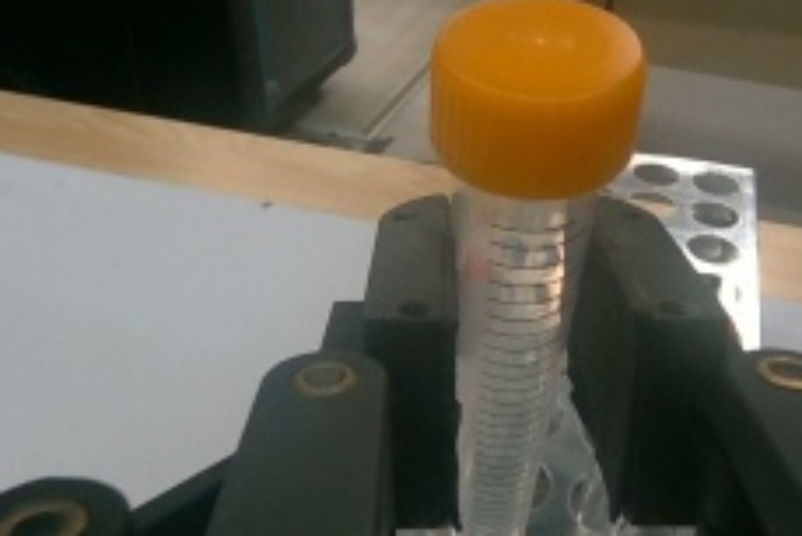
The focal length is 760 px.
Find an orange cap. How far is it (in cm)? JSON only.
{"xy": [537, 57], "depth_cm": 6.2}
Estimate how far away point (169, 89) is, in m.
1.526
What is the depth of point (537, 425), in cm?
10.0
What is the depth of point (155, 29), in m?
1.447
